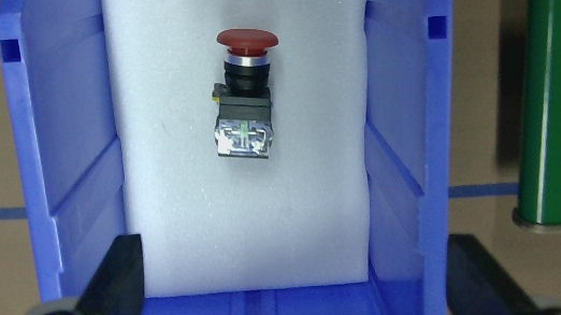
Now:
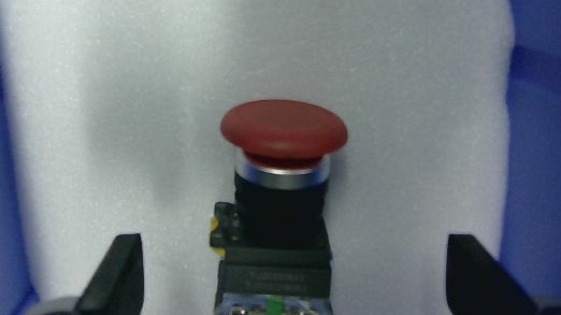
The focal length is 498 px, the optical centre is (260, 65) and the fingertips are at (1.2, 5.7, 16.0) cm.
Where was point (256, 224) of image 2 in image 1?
[235, 85]
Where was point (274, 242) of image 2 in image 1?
[243, 94]
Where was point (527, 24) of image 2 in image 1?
out of view
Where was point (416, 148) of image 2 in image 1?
[318, 55]
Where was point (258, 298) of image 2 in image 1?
[235, 122]
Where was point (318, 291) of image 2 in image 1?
[264, 118]
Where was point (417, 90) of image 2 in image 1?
[318, 24]
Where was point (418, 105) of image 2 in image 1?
[319, 32]
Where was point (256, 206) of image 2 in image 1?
[235, 76]
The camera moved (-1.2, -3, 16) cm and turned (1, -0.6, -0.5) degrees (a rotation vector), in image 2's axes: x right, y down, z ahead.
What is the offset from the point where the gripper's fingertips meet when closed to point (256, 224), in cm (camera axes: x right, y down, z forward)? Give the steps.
Same point in image 1: (235, 85)
Lens distortion: small
With the camera's turn undone = (235, 85) rotated by (-1, 0.6, 0.5) degrees = (240, 94)
Parallax in y = 94 - 224 = -130 px
Pixels from centre = 94 - 65 = 29 px
Depth = (focal length × move down - pixels from centre × move ahead) / parallax = (498 × (-3) - 29 × 16) / (-130) = (-1494 - 464) / (-130) = -1958 / (-130) = 15.1 cm
Right of the camera = (x - centre x) × depth / focal length = (256 - 260) × 15.1 / 498 = -0.1 cm
Down from the camera = (y - centre y) × depth / focal length = (224 - 65) × 15.1 / 498 = 4.8 cm
From the fingertips = (right, down, depth) - fingertips = (-0.1, 4.8, 15.1) - (1.2, 5.7, 16.0) = (-1.3, -0.9, -0.9) cm
If I closed now, would that point be between the fingertips? maybe
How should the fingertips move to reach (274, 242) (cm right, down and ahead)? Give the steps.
Same point in image 1: (243, 94)
Lens distortion: small
With the camera's turn undone = (243, 94) rotated by (-1, 0.6, 0.5) degrees = (248, 103)
Parallax in y = 103 - 242 = -139 px
Pixels from centre = 103 - 65 = 38 px
Depth = (focal length × move down - pixels from centre × move ahead) / parallax = (498 × (-3) - 38 × 16) / (-139) = (-1494 - 608) / (-139) = -2102 / (-139) = 15.1 cm
Right of the camera = (x - centre x) × depth / focal length = (274 - 260) × 15.1 / 498 = 0.4 cm
Down from the camera = (y - centre y) × depth / focal length = (242 - 65) × 15.1 / 498 = 5.4 cm
From the fingertips = (right, down, depth) - fingertips = (0.4, 5.4, 15.1) - (1.2, 5.7, 16.0) = (-0.8, -0.3, -0.9) cm
If I closed now, would that point be between the fingertips? yes
